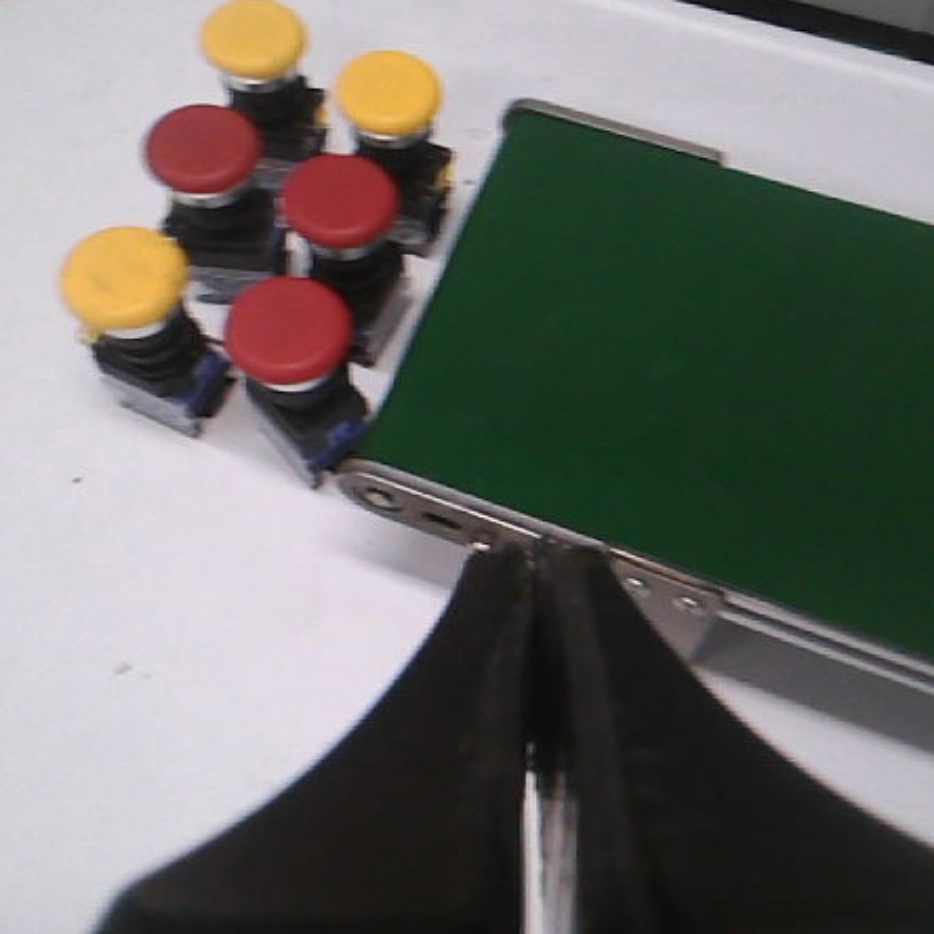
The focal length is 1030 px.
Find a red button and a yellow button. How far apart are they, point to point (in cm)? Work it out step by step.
Red button: at (200, 150), depth ≈ 34.2 cm
Yellow button: at (253, 38), depth ≈ 36.9 cm
Offset in the image plane ≈ 4.7 cm
Depth offset = 36.9 - 34.2 = 2.7 cm
Distance = sqrt(offset in the image plane^2 + depth offset^2) = sqrt(4.7^2 + 2.7^2) = 5.4 cm
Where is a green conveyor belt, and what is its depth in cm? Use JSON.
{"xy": [907, 430], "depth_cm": 31.9}
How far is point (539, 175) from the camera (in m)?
0.358
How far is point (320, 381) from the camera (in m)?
0.317
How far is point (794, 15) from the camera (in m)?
0.507
